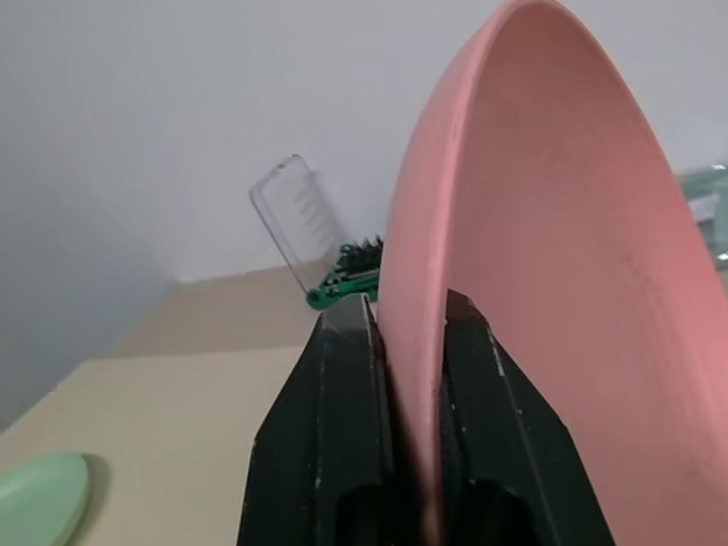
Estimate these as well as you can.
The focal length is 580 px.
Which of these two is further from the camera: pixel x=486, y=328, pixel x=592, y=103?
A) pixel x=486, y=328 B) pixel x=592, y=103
B
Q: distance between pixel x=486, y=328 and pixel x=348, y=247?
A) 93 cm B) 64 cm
B
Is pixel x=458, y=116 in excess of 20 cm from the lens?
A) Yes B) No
B
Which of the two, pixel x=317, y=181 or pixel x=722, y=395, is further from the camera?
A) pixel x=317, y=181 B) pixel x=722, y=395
A
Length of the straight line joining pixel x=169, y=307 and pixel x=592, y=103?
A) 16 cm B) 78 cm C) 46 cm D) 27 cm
B
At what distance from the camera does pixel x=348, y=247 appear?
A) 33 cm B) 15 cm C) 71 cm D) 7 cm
C
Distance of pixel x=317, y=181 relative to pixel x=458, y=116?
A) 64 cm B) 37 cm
A
